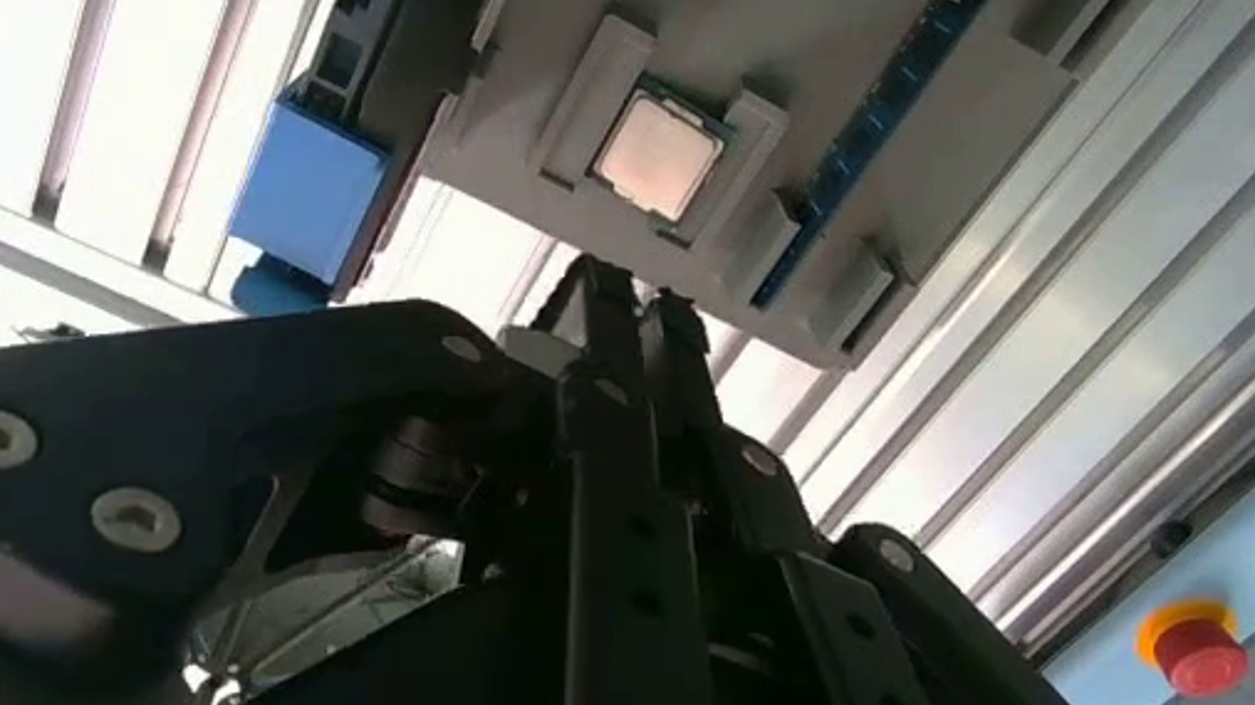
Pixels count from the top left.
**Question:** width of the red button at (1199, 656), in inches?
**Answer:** ~1.1 inches

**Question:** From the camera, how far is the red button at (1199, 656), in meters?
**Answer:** ~0.366 meters

